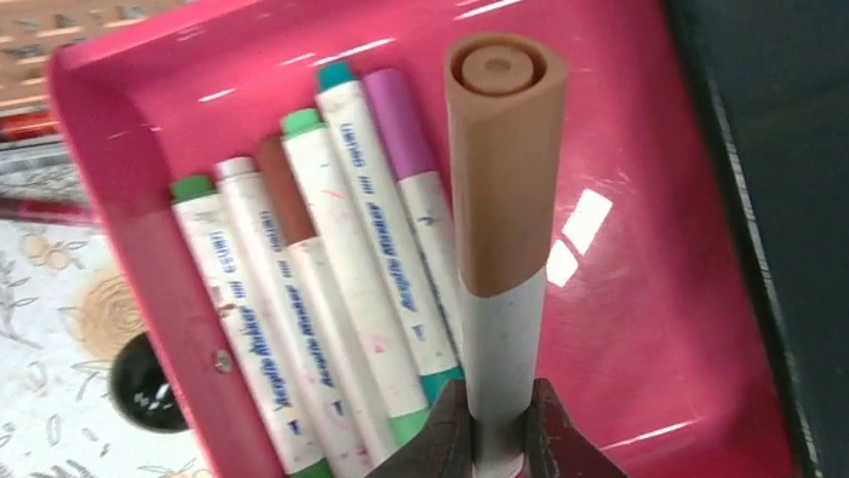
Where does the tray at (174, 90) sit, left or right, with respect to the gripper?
left
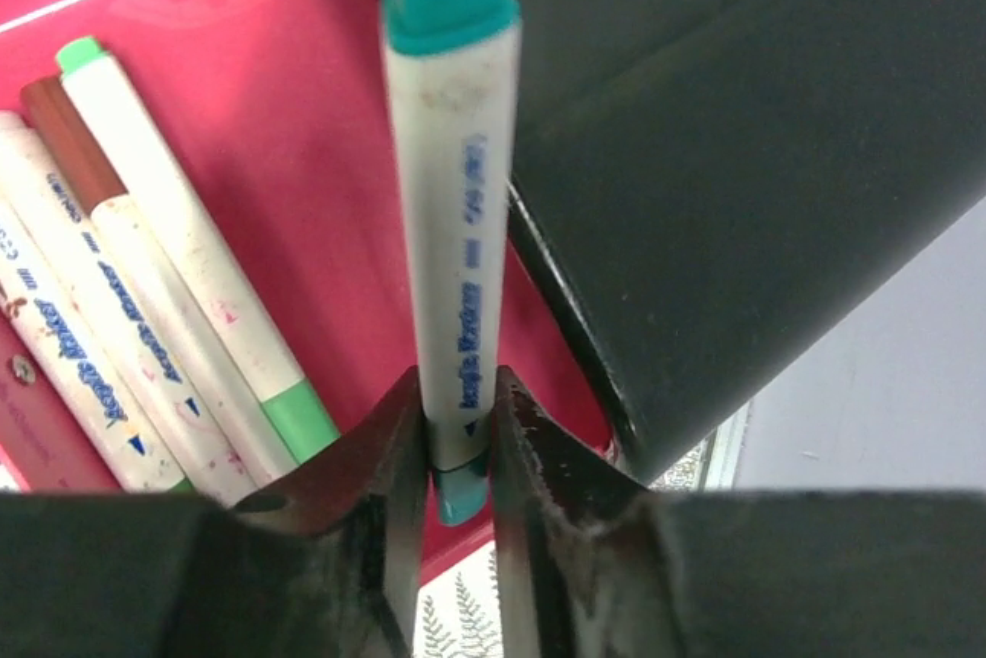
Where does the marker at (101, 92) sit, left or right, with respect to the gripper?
left
